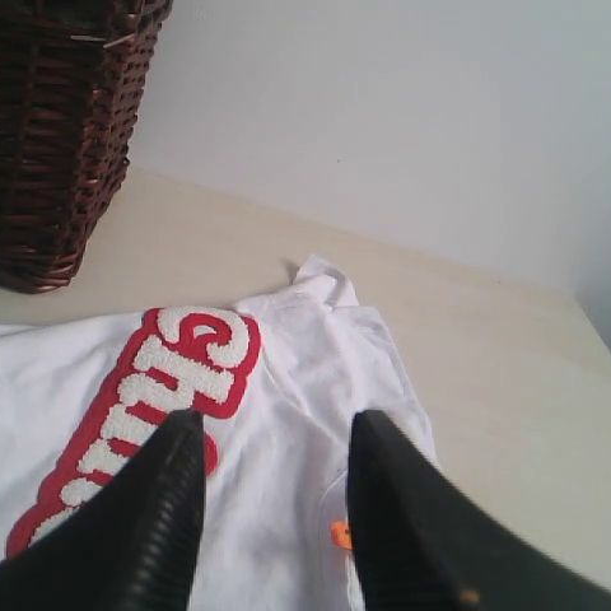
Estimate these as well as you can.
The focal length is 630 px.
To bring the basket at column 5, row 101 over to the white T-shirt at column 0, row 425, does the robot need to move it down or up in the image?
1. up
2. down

2

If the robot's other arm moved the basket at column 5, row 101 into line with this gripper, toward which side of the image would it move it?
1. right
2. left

1

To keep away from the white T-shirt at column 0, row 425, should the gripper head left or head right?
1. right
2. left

1

